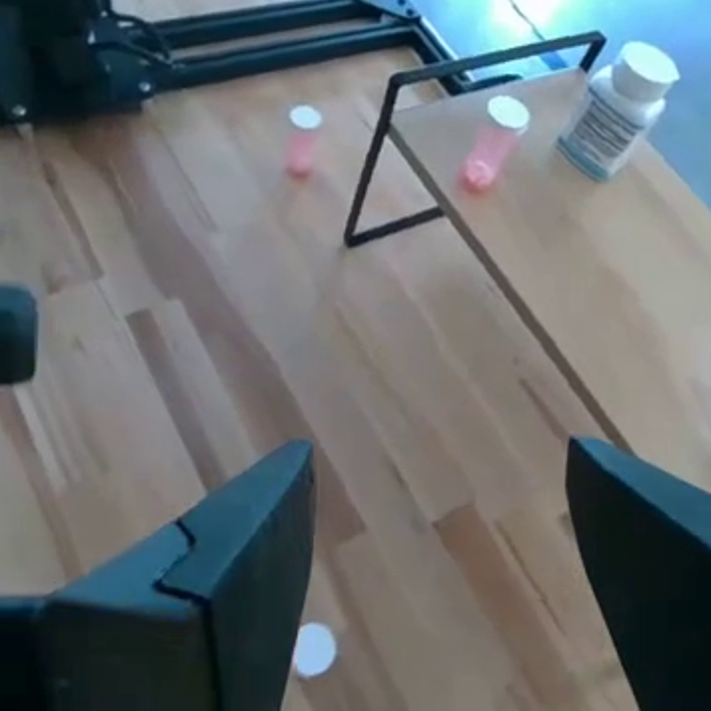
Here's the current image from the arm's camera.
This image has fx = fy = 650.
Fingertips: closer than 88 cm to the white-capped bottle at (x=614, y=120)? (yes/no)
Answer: Yes
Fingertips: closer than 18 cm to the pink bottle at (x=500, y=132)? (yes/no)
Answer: No
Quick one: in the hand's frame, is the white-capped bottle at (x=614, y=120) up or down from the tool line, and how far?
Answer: 5.0 cm up
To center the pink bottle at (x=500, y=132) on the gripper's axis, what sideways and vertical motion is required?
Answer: 6.0 cm right, then 4.3 cm up
